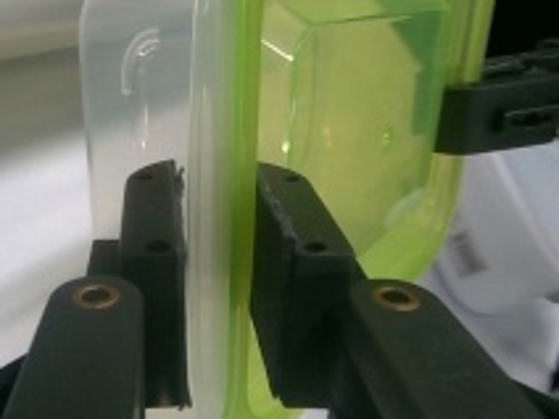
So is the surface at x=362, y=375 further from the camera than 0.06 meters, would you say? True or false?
true
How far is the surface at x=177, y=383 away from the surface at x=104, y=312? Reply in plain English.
Somewhere around 0.020 meters.
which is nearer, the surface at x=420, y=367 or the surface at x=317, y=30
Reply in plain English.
That's the surface at x=420, y=367.
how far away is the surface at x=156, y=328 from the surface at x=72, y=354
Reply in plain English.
Approximately 0.020 meters.
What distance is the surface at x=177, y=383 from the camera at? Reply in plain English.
0.084 meters from the camera.
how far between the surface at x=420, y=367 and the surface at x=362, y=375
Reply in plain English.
approx 0.009 meters
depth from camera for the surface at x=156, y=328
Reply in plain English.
The depth is 0.082 meters.
